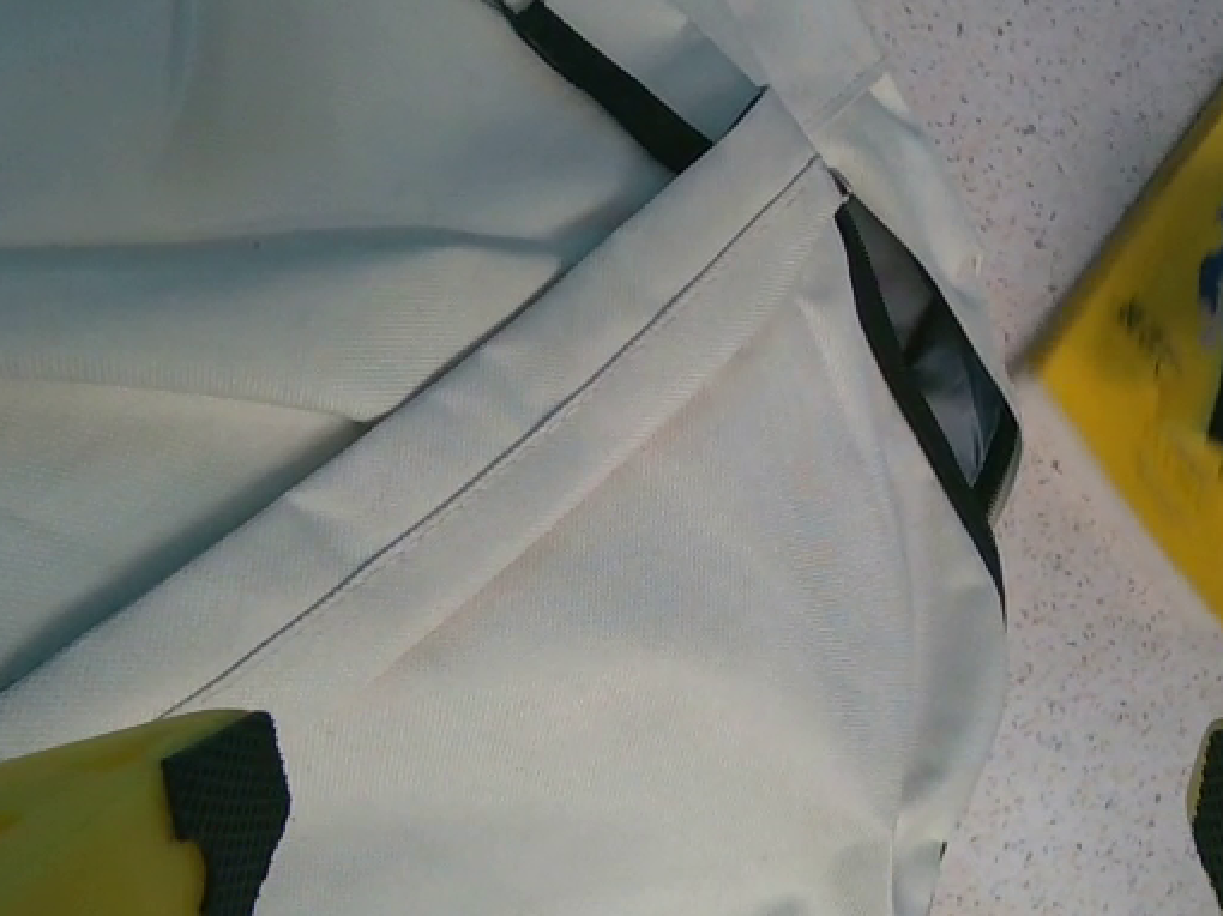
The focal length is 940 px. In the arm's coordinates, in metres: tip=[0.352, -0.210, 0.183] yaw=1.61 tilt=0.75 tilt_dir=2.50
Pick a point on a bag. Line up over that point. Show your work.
Bag: pixel (550, 567)
Spot straight below the gripper: (449, 627)
Offset right in the picture ~ 0.021 m
Offset up in the picture ~ 0.011 m
Picture right, in the arm's axes = (cos(yaw), sin(yaw)) = (cos(1.61), sin(1.61)) = (-0.039, 0.999)
Picture up, in the arm's axes = (-sin(yaw), cos(yaw)) = (-0.999, -0.039)
Move = offset right * picture right + offset up * picture up = 0.021 * (-0.039, 0.999) + 0.011 * (-0.999, -0.039) = (-0.012, 0.021) m
Target = tip + move = (0.352, -0.210) + (-0.012, 0.021) = (0.340, -0.189) m
Distance to move = sqrt((-0.012)**2 + 0.021**2) = 0.024 m
Lined up before the move (within 0.02 m)? 0.024 >= 0.02, so no
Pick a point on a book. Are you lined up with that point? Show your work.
Book: pixel (1161, 363)
Spot straight below the gripper: (449, 627)
Offset right in the picture ~ 0.287 m
Offset up in the picture ~ 0.082 m
Picture right, in the arm's axes = (cos(yaw), sin(yaw)) = (cos(1.61), sin(1.61)) = (-0.039, 0.999)
Picture up, in the arm's axes = (-sin(yaw), cos(yaw)) = (-0.999, -0.039)
Move = offset right * picture right + offset up * picture up = 0.287 * (-0.039, 0.999) + 0.082 * (-0.999, -0.039) = (-0.093, 0.284) m
Target = tip + move = (0.352, -0.210) + (-0.093, 0.284) = (0.259, 0.074) m
Distance to move = sqrt((-0.093)**2 + 0.284**2) = 0.299 m
Lined up (within 0.02 m)? 0.299 >= 0.02, so no
